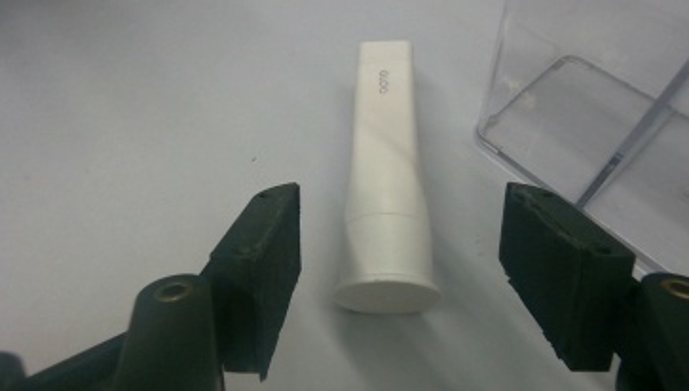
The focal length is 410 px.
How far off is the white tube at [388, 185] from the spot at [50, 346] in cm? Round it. 11 cm.
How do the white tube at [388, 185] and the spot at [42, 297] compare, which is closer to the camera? The white tube at [388, 185].
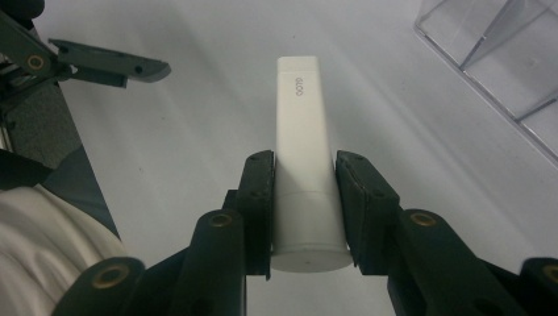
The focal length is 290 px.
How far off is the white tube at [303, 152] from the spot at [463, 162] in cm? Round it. 12 cm.
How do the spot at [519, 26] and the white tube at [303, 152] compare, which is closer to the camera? The white tube at [303, 152].
